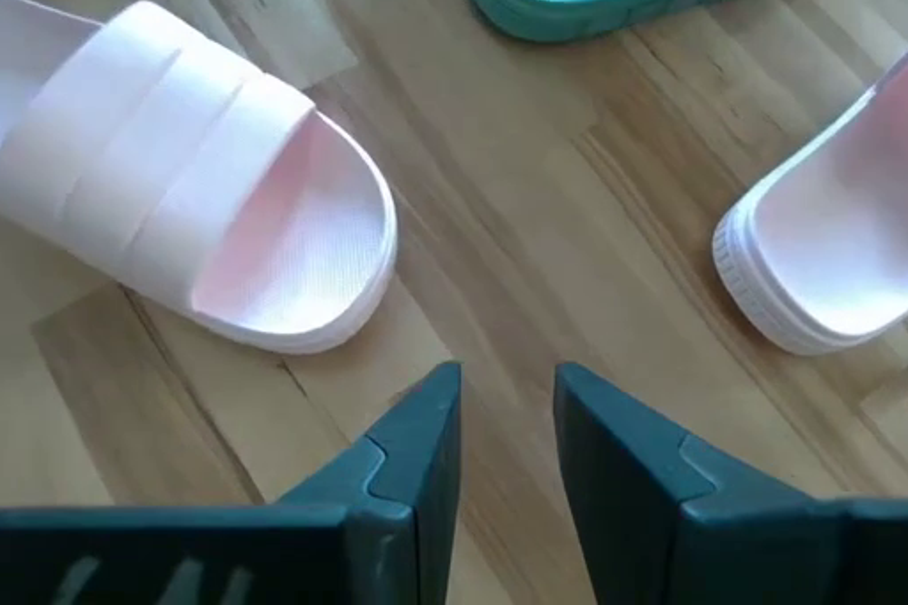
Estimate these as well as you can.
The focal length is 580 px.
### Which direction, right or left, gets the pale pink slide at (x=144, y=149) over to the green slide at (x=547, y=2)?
Right

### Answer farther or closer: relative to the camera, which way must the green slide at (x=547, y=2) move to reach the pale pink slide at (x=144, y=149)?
Closer

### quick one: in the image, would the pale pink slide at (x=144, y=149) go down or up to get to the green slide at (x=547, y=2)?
Up

